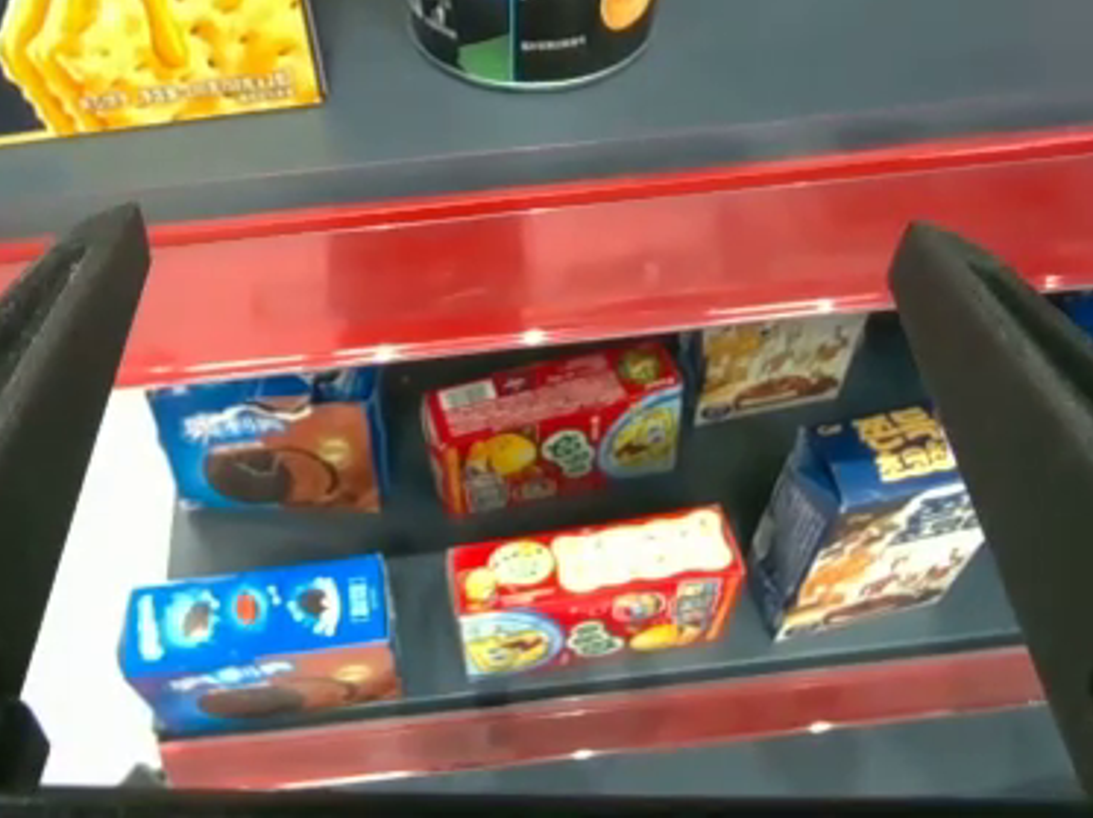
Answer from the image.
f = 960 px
Judging from the image, the red can at (x=569, y=596) is about 15.9 centimeters long.
